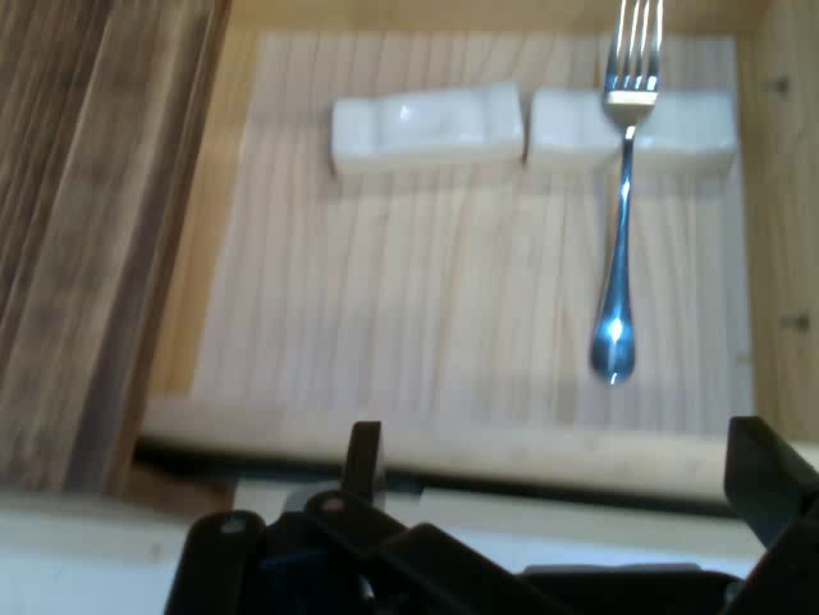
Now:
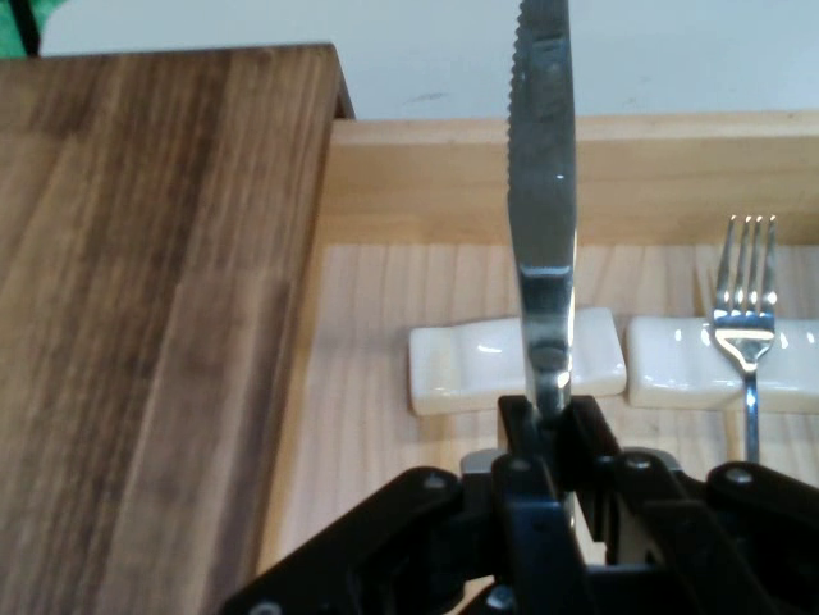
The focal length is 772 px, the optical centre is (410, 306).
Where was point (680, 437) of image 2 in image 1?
[567, 195]
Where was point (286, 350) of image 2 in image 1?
[203, 69]
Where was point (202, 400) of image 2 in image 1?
[128, 108]
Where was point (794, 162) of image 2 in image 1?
out of view
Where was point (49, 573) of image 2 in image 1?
out of view
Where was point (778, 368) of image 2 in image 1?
[656, 129]
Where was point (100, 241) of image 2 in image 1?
out of view
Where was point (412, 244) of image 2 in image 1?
[343, 31]
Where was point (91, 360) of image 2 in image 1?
[30, 78]
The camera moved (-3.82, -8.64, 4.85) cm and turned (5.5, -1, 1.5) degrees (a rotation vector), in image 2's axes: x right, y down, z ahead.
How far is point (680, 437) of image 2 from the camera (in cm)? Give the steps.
Same point in image 1: (567, 195)
Lens distortion: small
With the camera's turn undone = (567, 195) rotated by (-5.5, 1, -1.5) degrees = (578, 265)
Shift in y = 265 - 437 = -172 px
Pixels from centre = 265 - 306 = -41 px
Depth = (focal length × move down - pixels from centre × move ahead) / shift = (772 × (-8.64) - (-41) × 4.85) / (-172) = (-6670.08 - (-198.85)) / (-172) = -6471.23 / (-172) = 37.6 cm
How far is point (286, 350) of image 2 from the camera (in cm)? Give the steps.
Same point in image 1: (203, 69)
Lens distortion: small
With the camera's turn undone = (203, 69) rotated by (-5.5, 1, -1.5) degrees = (217, 154)
Shift in y = 154 - 350 = -196 px
Pixels from centre = 154 - 306 = -152 px
Depth = (focal length × move down - pixels from centre × move ahead) / shift = (772 × (-8.64) - (-152) × 4.85) / (-196) = (-6670.08 - (-737.2)) / (-196) = -5932.88 / (-196) = 30.3 cm
